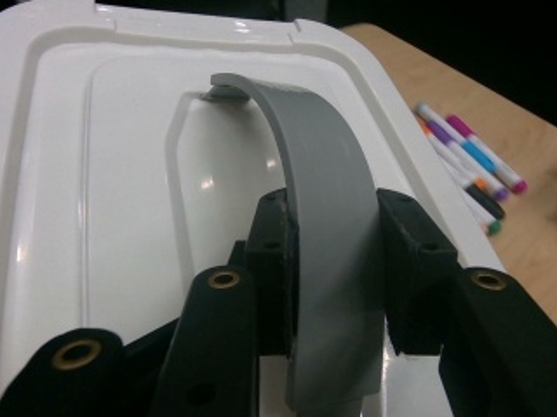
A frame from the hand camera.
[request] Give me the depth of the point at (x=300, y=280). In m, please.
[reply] 0.084 m.
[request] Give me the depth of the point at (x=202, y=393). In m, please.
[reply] 0.052 m.
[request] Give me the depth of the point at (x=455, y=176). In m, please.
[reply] 0.392 m.
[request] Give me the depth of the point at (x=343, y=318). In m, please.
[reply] 0.088 m.
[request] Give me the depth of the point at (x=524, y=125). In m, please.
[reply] 0.481 m.
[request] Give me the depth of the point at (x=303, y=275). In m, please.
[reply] 0.085 m.
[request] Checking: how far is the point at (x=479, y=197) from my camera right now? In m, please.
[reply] 0.371 m.
